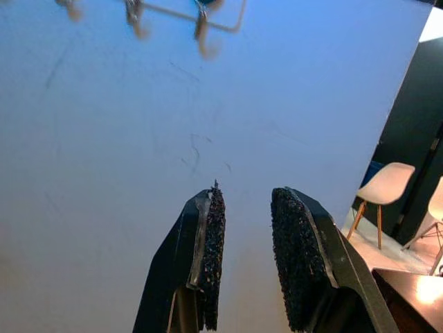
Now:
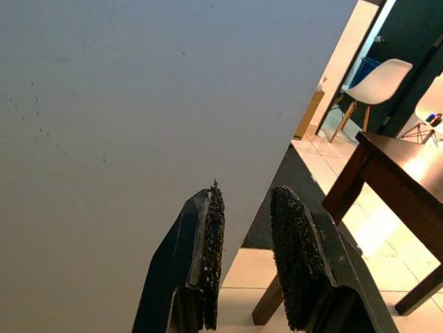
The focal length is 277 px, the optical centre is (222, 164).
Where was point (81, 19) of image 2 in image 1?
[101, 223]
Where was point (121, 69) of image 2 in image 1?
[133, 259]
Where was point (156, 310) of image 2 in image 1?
on the gripper
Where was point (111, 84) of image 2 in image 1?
[122, 272]
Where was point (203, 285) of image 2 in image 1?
on the gripper
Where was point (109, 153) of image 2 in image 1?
out of view
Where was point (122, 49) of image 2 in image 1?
[135, 244]
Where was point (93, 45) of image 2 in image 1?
[109, 242]
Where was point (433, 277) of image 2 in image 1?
out of view
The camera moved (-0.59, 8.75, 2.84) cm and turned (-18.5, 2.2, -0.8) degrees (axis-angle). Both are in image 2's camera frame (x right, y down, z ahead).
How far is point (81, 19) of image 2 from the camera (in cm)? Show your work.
In image 1: (101, 223)
Lens distortion: small
Without the rotation = (101, 223) rotated by (18.5, -2.2, 0.8) degrees = (90, 131)
Disparity in y = 131 - 19 = 112 px
Pixels from centre = 131 - 164 = -33 px
Depth = (focal length · move down - pixels from centre · move ahead) / disparity = (277 · 8.75 - (-33) · 2.84) / 112 = (2423.75 - (-93.72)) / 112 = 2517.47 / 112 = 22.5 cm
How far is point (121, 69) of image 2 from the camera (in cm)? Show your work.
In image 1: (133, 259)
Lens distortion: small
Without the rotation = (133, 259) rotated by (18.5, -2.2, 0.8) degrees = (126, 165)
Disparity in y = 165 - 69 = 96 px
Pixels from centre = 165 - 164 = 1 px
Depth = (focal length · move down - pixels from centre · move ahead) / disparity = (277 · 8.75 - 1 · 2.84) / 96 = (2423.75 - 2.84) / 96 = 2420.91 / 96 = 25.2 cm
